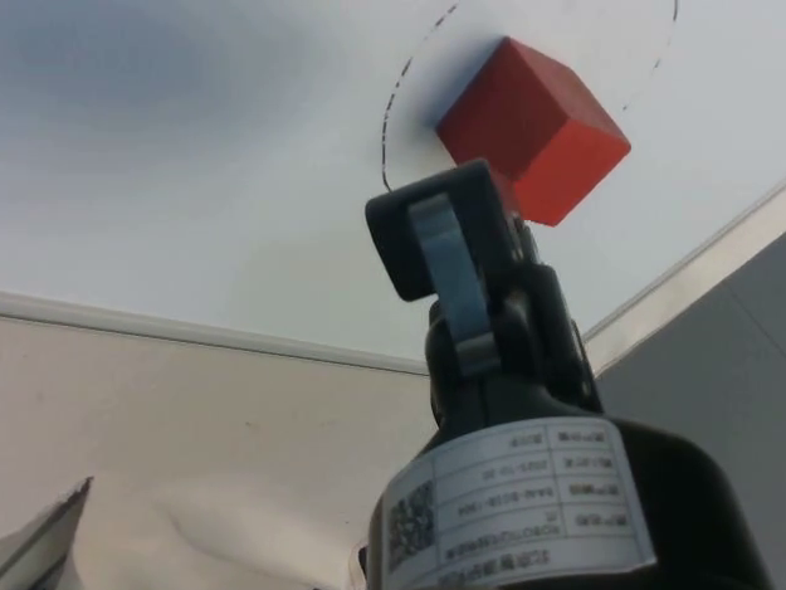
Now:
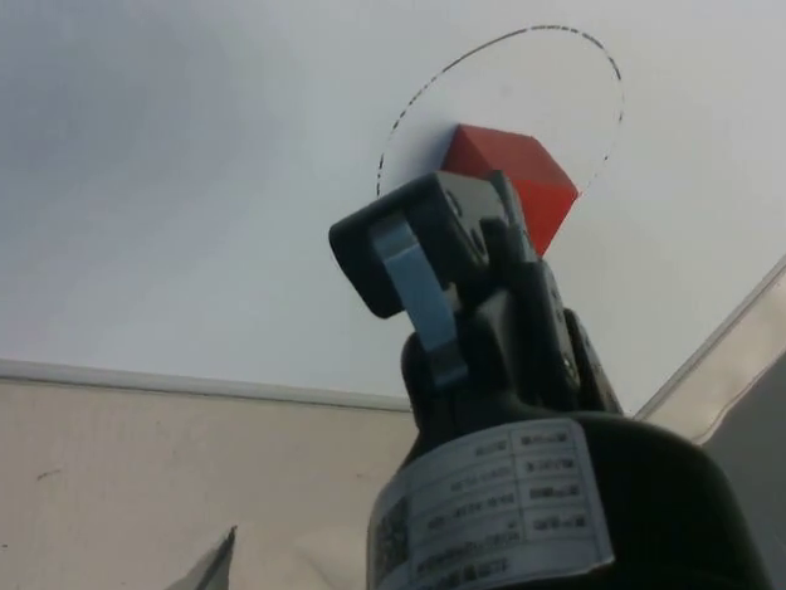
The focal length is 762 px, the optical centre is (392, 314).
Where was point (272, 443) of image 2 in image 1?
[164, 387]
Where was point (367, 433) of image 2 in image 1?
[275, 381]
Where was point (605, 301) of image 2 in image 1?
[558, 262]
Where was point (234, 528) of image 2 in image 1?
[90, 479]
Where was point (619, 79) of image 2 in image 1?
[676, 20]
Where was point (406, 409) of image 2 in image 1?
[328, 359]
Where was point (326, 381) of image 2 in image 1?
[250, 323]
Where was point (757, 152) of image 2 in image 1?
[749, 128]
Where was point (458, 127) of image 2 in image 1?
[504, 40]
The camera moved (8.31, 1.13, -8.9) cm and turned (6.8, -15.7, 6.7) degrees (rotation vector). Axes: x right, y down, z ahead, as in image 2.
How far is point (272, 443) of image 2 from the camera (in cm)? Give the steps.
Same point in image 1: (164, 387)
Lens distortion: small
Corrected for the turn = (164, 387) rotated by (-6.8, 15.7, -6.7) degrees = (392, 489)
Shift in x = 392 - 272 = 120 px
Pixels from centre = 392 - 392 = 0 px
Depth = (focal length * move right - pixels from centre * move ahead) / shift = (762 * 8.31 - 0 * (-8.9)) / 120 = (6332.22 - 0) / 120 = 6332.22 / 120 = 52.8 cm
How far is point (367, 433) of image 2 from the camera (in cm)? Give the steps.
Same point in image 1: (275, 381)
Lens distortion: small
Corrected for the turn = (275, 381) rotated by (-6.8, 15.7, -6.7) degrees = (499, 475)
Shift in x = 499 - 367 = 132 px
Pixels from centre = 499 - 392 = 107 px
Depth = (focal length * move right - pixels from centre * move ahead) / shift = (762 * 8.31 - 107 * (-8.9)) / 132 = (6332.22 - (-952.3)) / 132 = 7284.52 / 132 = 55.2 cm
